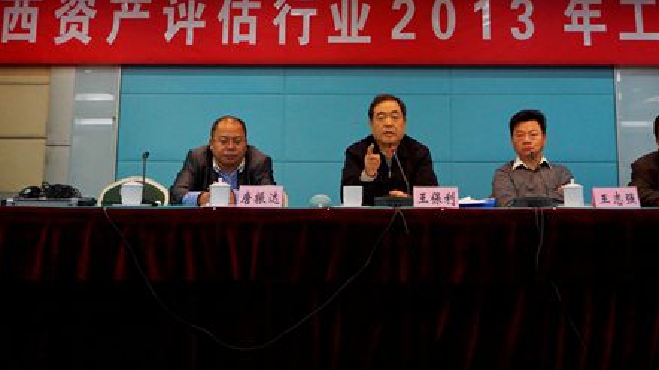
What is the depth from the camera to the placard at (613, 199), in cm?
298.7
